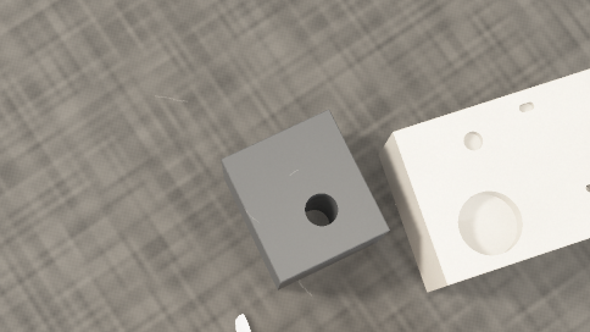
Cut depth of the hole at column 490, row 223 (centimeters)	1.0
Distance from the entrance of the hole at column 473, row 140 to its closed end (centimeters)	0.4
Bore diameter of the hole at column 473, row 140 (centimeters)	1.0
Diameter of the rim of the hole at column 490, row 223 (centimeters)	3.3
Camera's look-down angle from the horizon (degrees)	78
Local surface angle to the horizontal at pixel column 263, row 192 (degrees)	0
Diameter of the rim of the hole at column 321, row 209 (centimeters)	1.7
